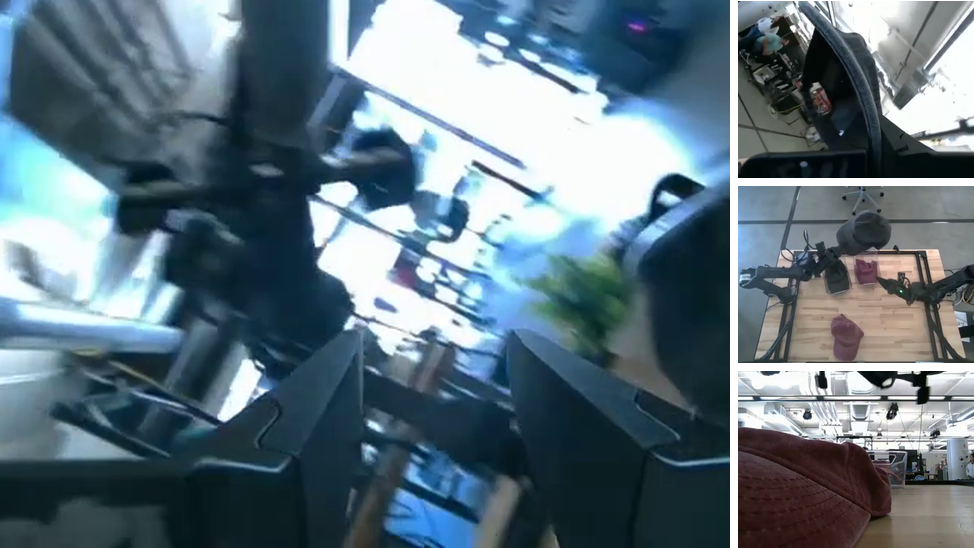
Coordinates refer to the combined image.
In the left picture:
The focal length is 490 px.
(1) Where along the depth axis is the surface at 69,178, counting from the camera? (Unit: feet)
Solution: 8.7 ft
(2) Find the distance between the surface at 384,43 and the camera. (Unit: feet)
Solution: 12.7 ft
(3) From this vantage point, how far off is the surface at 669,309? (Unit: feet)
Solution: 1.2 ft
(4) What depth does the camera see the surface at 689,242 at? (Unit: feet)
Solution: 1.2 ft
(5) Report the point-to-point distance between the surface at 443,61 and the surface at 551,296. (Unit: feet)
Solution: 12.2 ft
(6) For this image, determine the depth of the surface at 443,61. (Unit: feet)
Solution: 12.5 ft
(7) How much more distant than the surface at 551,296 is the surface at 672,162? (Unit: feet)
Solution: 6.2 ft
